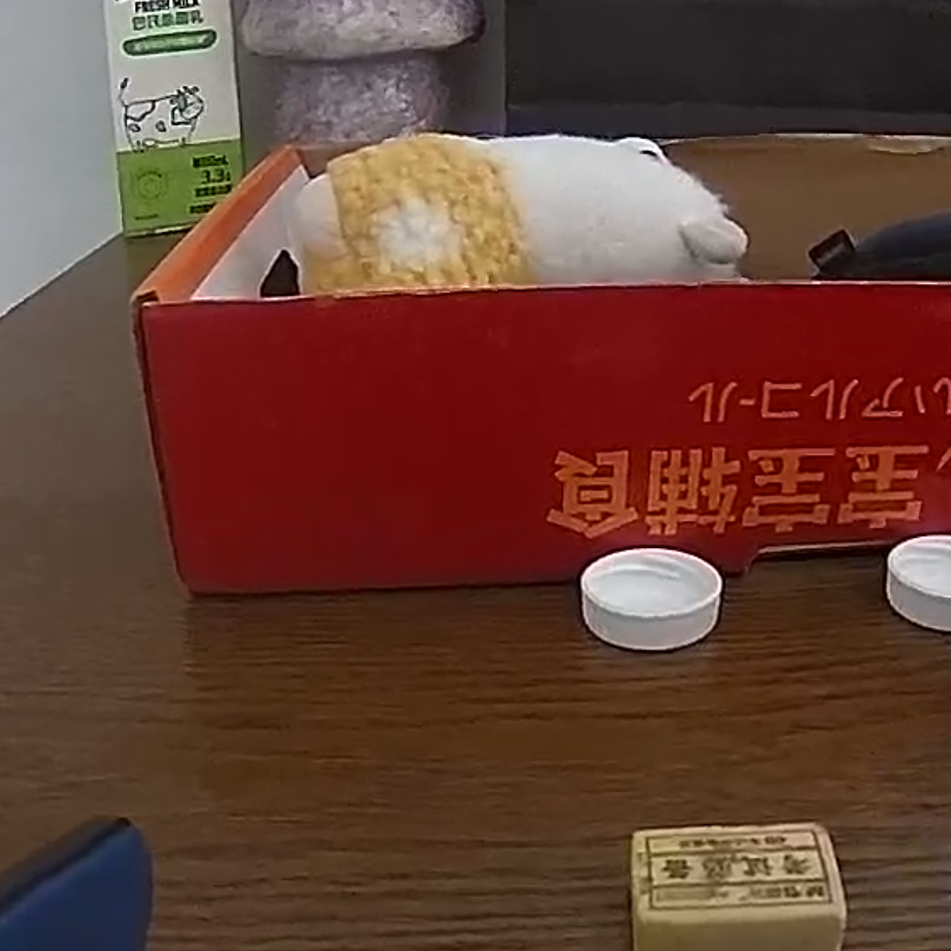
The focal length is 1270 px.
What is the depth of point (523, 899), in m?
0.20
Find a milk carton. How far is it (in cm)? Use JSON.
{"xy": [171, 36], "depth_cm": 63.8}
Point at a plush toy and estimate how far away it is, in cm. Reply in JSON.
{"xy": [515, 214], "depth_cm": 32.3}
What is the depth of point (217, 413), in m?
0.27
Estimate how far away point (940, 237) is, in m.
0.30
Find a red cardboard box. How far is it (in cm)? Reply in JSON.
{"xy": [787, 430], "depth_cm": 27.4}
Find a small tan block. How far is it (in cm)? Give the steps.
Pixel: (736, 894)
Opposite edges: (630, 901), (843, 894)
Size in the image = sqrt((843 - 630)^2 + (901 - 894)^2) = 213 px
Actual size: about 3.2 cm
Distance = focal length * actual size / size in the image = 1270 * 3.2 / 213 = 19.1 cm
